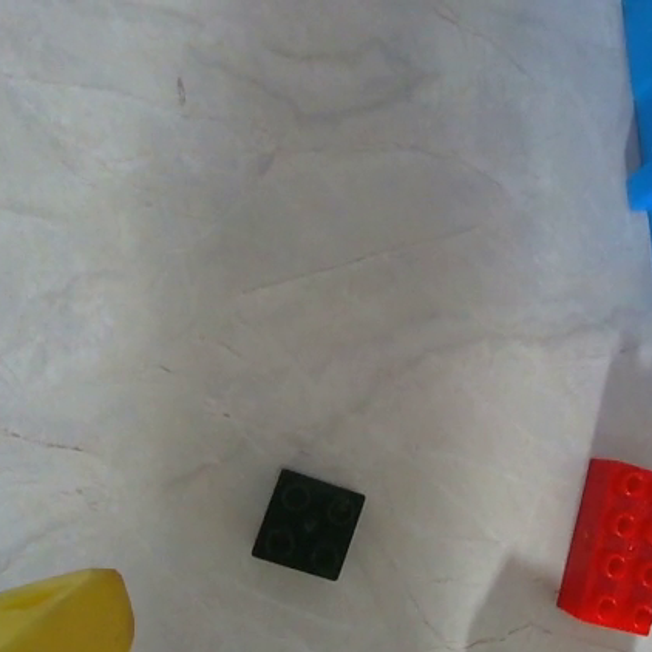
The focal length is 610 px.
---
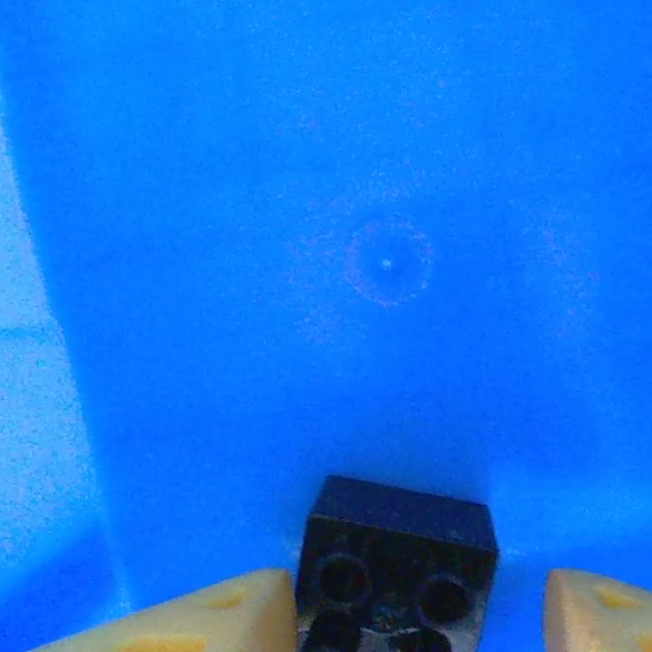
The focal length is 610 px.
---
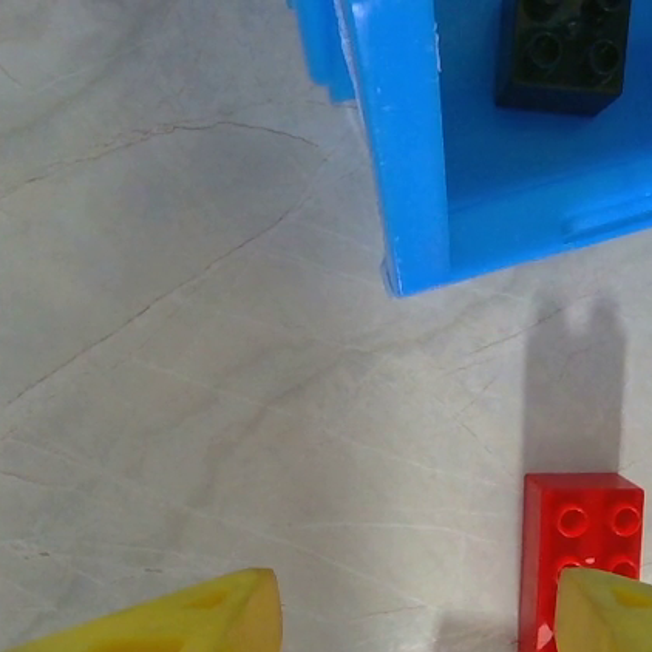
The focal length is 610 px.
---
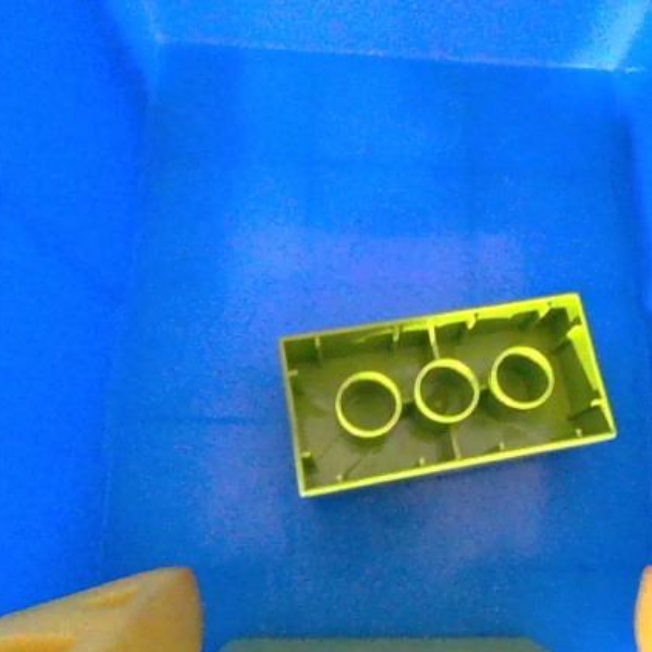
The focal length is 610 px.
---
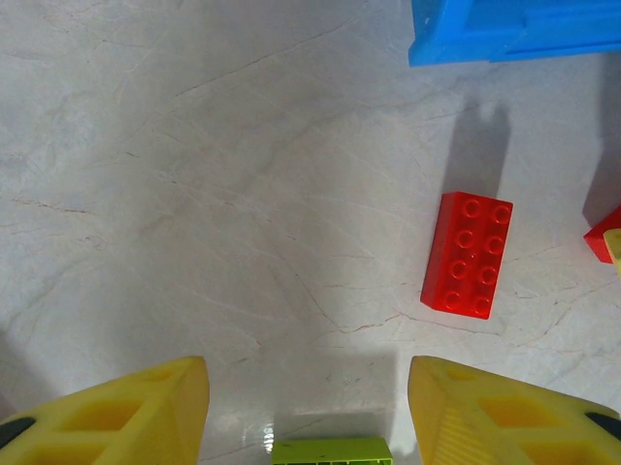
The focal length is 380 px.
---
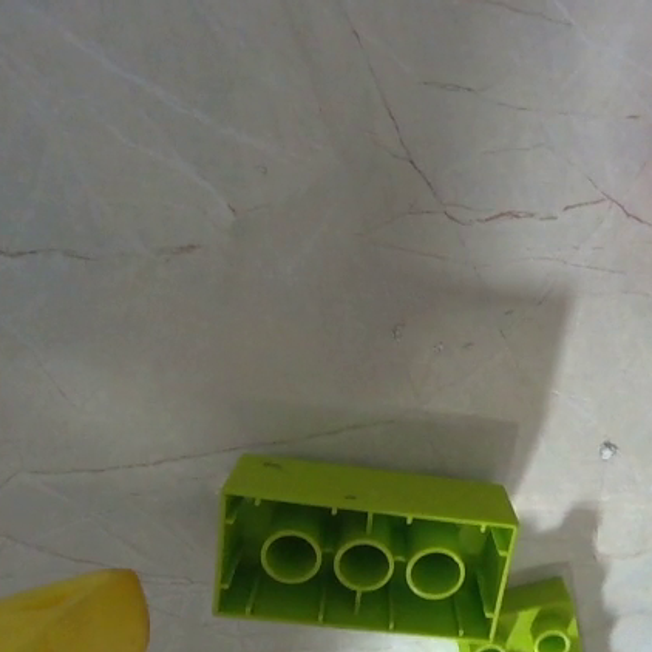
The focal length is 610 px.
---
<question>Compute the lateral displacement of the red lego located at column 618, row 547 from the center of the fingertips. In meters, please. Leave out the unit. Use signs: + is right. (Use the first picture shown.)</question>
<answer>+0.079</answer>
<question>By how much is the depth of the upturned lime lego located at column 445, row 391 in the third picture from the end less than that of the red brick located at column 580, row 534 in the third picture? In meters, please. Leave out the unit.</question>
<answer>0.045</answer>
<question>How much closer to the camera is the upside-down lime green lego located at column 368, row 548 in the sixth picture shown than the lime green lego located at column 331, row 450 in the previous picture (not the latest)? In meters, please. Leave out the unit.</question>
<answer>0.063</answer>
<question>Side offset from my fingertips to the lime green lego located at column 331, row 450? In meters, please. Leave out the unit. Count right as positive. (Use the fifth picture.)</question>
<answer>+0.014</answer>
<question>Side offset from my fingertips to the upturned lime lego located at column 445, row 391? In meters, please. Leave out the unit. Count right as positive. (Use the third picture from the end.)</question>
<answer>+0.006</answer>
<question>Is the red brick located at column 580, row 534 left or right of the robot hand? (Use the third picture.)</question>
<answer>right</answer>
